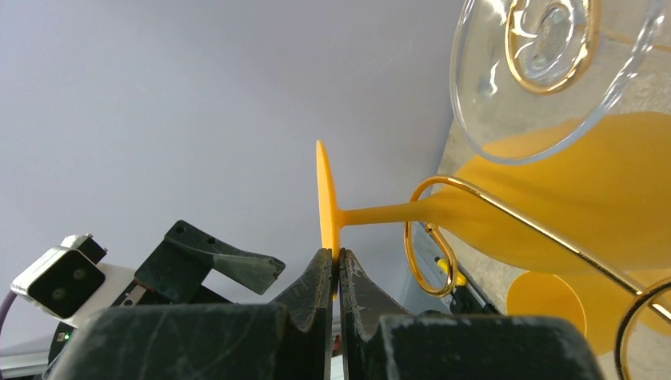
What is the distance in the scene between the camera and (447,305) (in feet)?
2.308

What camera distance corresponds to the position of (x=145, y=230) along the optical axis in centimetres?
66.9

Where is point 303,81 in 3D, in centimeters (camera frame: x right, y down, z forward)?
(-5.6, -18.9, 60.8)

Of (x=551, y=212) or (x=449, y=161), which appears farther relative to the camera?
(x=449, y=161)

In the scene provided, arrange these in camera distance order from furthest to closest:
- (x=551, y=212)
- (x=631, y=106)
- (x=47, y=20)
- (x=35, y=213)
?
(x=35, y=213)
(x=47, y=20)
(x=631, y=106)
(x=551, y=212)

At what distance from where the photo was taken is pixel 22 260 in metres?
0.640

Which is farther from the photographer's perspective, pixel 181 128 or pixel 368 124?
pixel 368 124

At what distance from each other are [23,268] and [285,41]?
2.092 feet

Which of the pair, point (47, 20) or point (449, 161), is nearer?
point (47, 20)

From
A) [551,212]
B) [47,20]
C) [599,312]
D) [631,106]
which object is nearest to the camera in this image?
[551,212]

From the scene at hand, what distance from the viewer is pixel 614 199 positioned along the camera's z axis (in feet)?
0.495

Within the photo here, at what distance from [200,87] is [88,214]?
31.3 centimetres

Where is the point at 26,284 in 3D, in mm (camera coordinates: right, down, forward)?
(-220, 67, 248)

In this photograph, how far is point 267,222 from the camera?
728 millimetres

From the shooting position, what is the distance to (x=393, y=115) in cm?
67.9

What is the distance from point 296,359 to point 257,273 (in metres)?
0.250

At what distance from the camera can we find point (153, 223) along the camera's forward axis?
2.188 ft

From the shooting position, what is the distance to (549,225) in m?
0.153

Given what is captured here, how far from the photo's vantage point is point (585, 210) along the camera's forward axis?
15.2 cm

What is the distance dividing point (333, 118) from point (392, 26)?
18.7 cm

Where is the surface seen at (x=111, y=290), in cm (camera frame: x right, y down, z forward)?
(-18.4, 8.3, 28.4)

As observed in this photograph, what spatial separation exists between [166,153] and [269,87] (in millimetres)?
214

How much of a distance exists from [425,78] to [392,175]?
207mm
